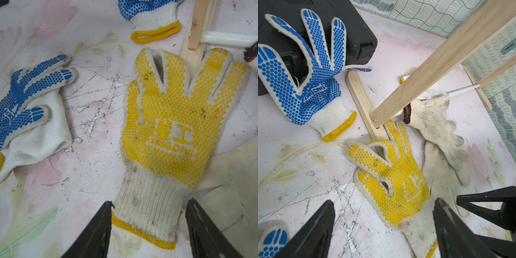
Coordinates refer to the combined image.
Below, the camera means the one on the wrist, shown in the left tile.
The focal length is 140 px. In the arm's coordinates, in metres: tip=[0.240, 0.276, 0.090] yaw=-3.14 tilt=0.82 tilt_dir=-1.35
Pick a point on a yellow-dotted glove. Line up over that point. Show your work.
Yellow-dotted glove: pixel (169, 125)
Spot straight below the gripper: (162, 197)
Offset right in the picture ≈ 0.011 m
Offset up in the picture ≈ 0.069 m
Picture right, in the arm's axes = (cos(yaw), sin(yaw)) = (cos(-3.14), sin(-3.14)) = (-1.000, -0.002)
Picture up, in the arm's axes = (-sin(yaw), cos(yaw)) = (0.002, -1.000)
Move = offset right × picture right + offset up × picture up = 0.011 × (-1.000, -0.002) + 0.069 × (0.002, -1.000) = (-0.011, -0.069) m
New position = tip + move = (0.240, 0.276) + (-0.011, -0.069) = (0.229, 0.207) m
Distance to move = √((-0.011)² + (-0.069)²) = 0.070 m
Lined up before the move (within 0.02 m)? 0.070 ≥ 0.02, so no
